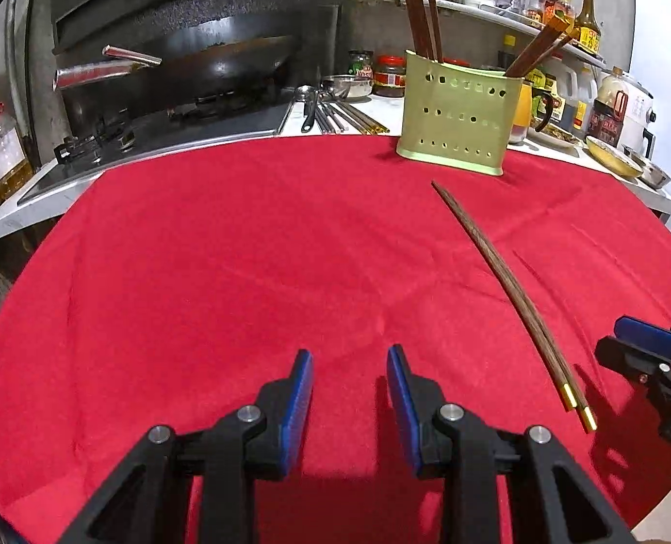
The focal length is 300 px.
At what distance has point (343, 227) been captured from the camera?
0.775 ft

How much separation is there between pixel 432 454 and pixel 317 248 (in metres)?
0.172

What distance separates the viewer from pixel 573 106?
1.919 feet

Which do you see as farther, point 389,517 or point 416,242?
point 416,242

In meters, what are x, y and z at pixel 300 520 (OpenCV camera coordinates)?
(-0.016, 0.105, 0.094)

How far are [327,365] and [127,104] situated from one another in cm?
98.6

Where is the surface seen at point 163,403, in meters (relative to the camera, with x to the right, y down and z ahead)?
(-0.094, 0.069, 0.131)

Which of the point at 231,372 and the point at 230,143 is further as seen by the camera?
the point at 230,143

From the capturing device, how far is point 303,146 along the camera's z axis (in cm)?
36.6

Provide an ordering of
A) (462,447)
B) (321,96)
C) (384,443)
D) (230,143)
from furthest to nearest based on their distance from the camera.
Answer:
(321,96) > (230,143) > (384,443) > (462,447)

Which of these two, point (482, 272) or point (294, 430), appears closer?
point (294, 430)

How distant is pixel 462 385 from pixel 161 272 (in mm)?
218

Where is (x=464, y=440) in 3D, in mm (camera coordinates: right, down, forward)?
(33, 43, 62)

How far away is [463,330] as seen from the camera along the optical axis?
0.540 feet

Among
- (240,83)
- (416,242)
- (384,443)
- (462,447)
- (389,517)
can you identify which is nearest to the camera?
(462,447)

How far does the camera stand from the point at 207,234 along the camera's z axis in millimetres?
234

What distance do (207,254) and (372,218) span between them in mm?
136

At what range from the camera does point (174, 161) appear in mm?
360

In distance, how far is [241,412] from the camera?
3.00 inches

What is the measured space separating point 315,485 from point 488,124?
1.213 feet

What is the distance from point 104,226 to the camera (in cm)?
25.5

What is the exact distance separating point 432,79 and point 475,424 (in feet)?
1.088

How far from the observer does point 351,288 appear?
18.9 cm
